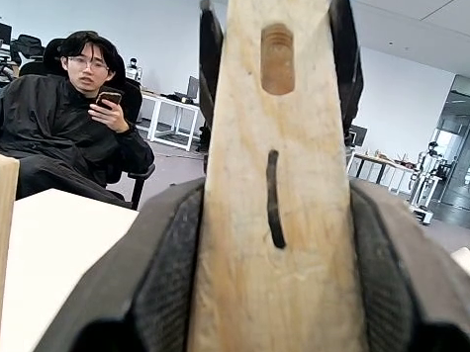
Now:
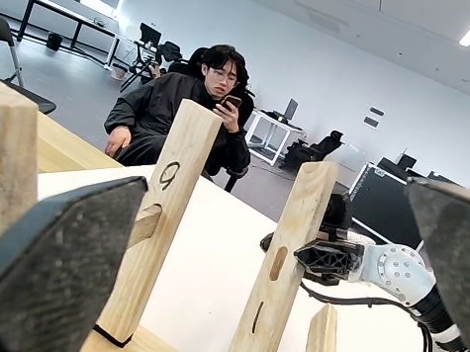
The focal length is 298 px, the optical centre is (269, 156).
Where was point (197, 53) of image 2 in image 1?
[51, 47]
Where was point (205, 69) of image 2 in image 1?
[65, 63]
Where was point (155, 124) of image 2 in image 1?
[20, 142]
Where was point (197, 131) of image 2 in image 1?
out of view
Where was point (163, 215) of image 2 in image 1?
out of view
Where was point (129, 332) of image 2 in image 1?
out of view
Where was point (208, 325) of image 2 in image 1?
out of view
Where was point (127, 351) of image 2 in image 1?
out of view
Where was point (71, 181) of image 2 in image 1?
out of view
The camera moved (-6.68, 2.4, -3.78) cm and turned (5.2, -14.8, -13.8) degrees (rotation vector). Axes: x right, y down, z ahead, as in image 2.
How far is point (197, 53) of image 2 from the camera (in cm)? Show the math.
In image 1: (51, 47)
Lens distortion: small
Without the rotation = (51, 47) rotated by (-5.2, 14.8, 13.8) degrees = (179, 55)
Shift in x = 179 - 197 = -18 px
Pixels from centre = 179 - 269 = -90 px
Depth = (focal length × move right - pixels from centre × move ahead) / shift = (298 × (-6.68) - (-90) × (-3.78)) / (-18) = (-1990.64 - 340.2) / (-18) = -2330.84 / (-18) = 129.5 cm
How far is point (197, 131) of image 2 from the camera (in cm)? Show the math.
In image 1: out of view, so can't triangulate
Depth ≈ 26.1 cm
